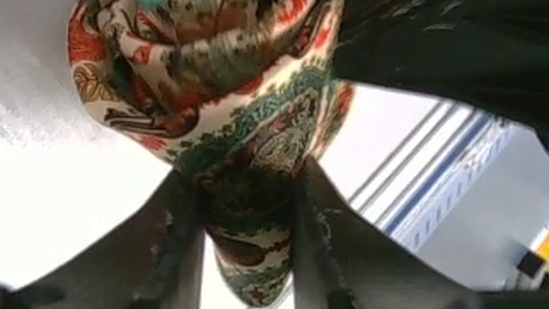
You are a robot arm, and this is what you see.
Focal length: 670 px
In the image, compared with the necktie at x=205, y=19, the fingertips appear lower.
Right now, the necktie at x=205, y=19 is 4.3 cm from the gripper tips.
